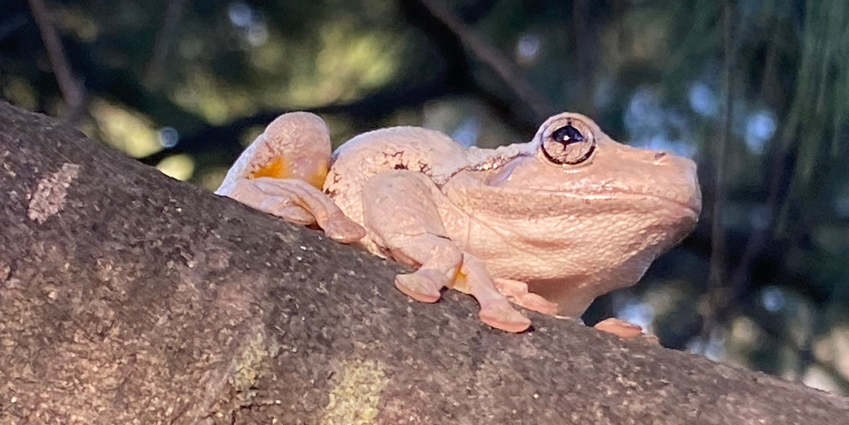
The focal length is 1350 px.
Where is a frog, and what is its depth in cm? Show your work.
Position in the image: (481, 210)
Edge pixels: (226, 176), (684, 234)
Size in pixels = sqrt((684 - 226)**2 + (234 - 176)**2) = 462 px
Physical size ~ 4.6 cm
Distance = focal length * physical size / size in pixels = 1350 * 4.6 / 462 = 13.4 cm
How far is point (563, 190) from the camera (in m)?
0.132
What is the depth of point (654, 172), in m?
0.131
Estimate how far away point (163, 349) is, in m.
0.107
